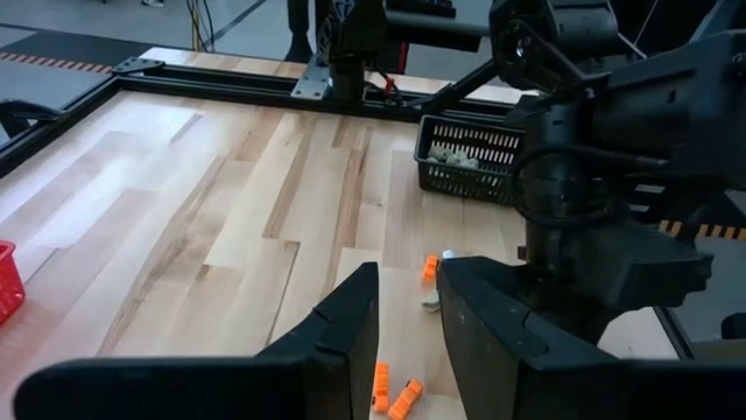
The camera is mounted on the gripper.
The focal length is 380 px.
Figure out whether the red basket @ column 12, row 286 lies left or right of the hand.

It's left for the red basket @ column 12, row 286.

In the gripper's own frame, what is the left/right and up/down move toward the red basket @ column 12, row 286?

Shift 307 millimetres left and 104 millimetres down.

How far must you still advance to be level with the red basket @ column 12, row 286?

168 millimetres along the approach axis.

